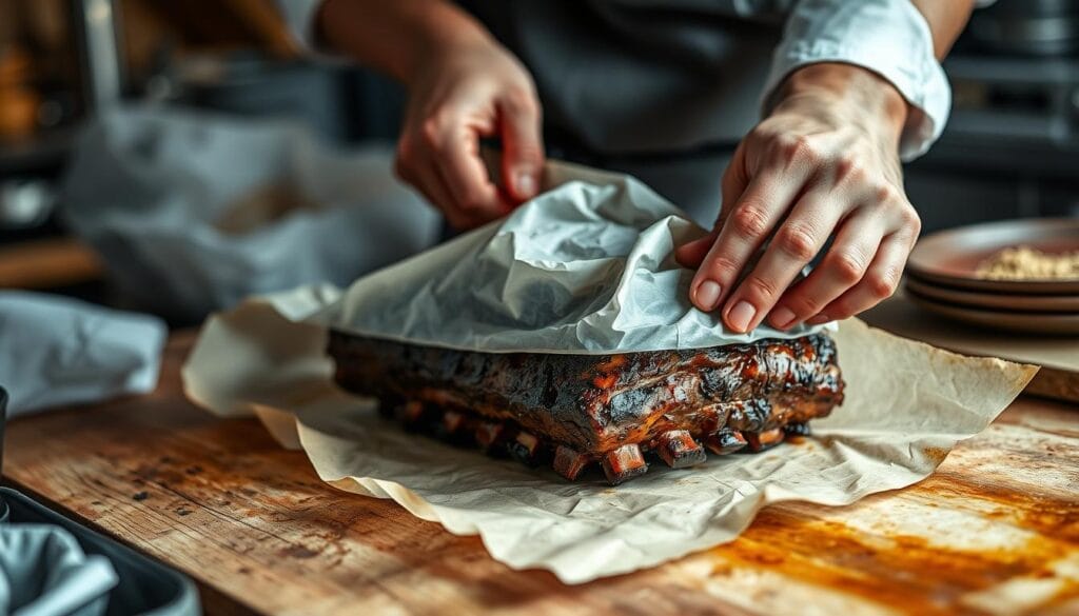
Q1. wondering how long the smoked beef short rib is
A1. I'd guess 307 mm.

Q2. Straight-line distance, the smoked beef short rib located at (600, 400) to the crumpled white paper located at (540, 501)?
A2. The distance is about 69 mm.

